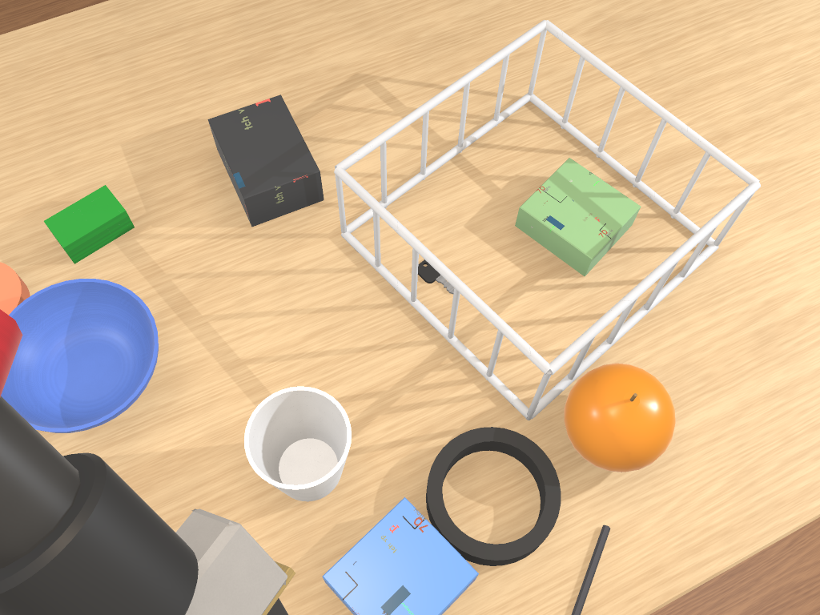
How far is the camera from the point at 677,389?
66.2cm

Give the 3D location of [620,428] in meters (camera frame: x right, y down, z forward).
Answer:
(0.148, 0.085, 0.573)

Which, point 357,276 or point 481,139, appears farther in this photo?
point 481,139

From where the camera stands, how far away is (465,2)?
856 mm

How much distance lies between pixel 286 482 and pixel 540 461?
193 millimetres

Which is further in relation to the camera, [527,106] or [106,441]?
[527,106]

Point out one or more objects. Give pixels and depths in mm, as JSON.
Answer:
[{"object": "box", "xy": [576, 216], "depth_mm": 699}]

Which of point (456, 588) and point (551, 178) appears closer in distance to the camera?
point (456, 588)

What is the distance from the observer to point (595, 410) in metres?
0.581

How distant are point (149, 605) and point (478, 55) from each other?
25.32 inches

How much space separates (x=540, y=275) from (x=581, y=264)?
0.036 meters

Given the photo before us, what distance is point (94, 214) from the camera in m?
0.697

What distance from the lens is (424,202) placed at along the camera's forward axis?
0.740 meters

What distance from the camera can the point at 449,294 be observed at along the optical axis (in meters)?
0.698

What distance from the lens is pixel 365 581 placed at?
1.840ft

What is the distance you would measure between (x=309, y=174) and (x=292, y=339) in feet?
0.468

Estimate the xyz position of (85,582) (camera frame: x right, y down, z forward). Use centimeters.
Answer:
(-12.4, 10.5, 31.1)

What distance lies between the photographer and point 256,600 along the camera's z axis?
1.280ft
